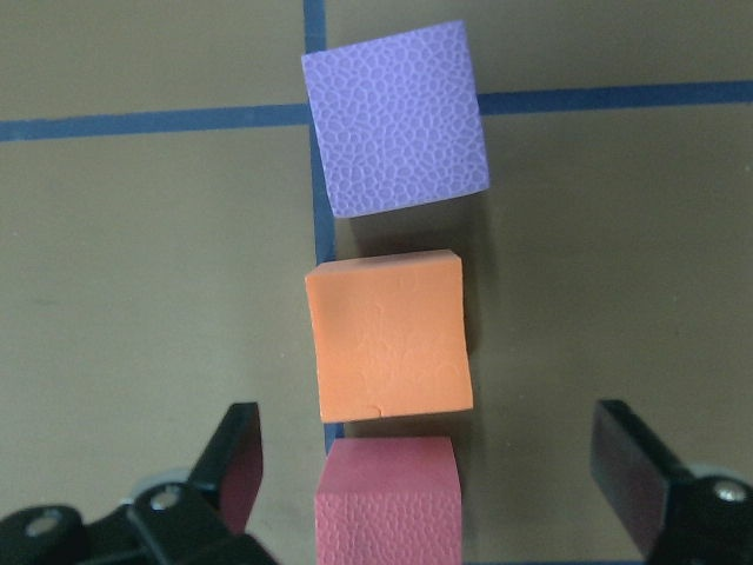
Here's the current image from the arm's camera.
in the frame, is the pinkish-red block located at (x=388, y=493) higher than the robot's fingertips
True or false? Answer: false
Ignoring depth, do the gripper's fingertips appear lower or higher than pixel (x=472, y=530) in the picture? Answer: higher
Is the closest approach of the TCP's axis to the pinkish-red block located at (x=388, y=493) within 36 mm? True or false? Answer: false
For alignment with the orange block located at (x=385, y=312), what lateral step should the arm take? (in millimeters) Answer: left 13 mm
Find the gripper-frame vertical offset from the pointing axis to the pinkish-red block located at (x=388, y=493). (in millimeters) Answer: down 60 mm
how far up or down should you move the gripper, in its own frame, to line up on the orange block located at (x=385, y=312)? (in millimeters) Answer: up 15 mm
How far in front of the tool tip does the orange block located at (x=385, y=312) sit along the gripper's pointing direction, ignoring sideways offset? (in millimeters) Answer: 57 mm
